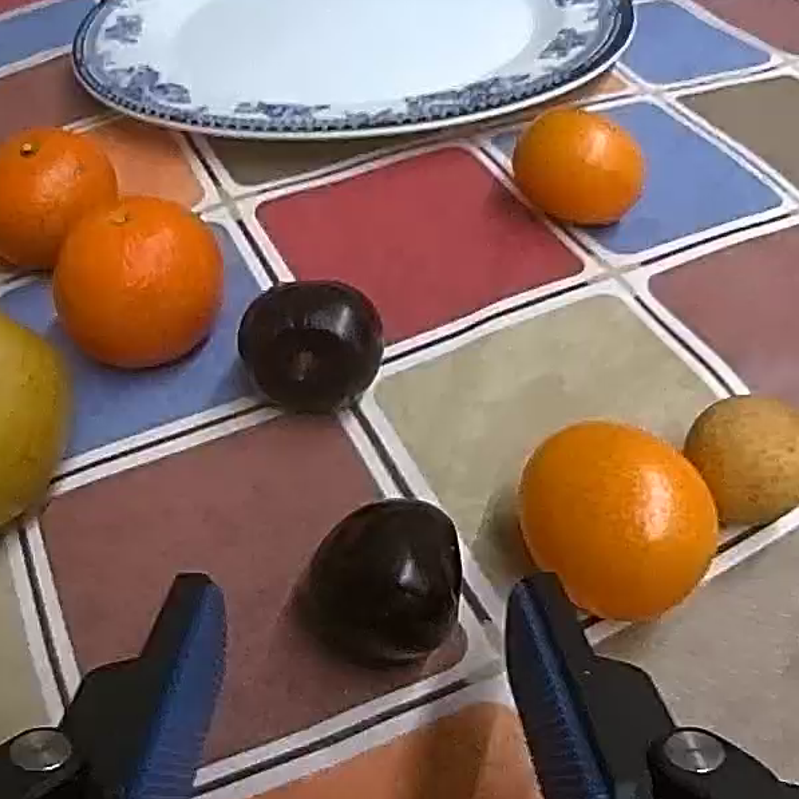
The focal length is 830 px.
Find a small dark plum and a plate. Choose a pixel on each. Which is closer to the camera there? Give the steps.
Small dark plum: pixel (311, 336), depth ≈ 16.3 cm
Plate: pixel (340, 28), depth ≈ 29.8 cm
Comparison: 16.3 < 29.8
Closer: small dark plum
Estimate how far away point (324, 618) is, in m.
0.132
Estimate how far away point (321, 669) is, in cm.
13.7
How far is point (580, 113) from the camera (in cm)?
20.5
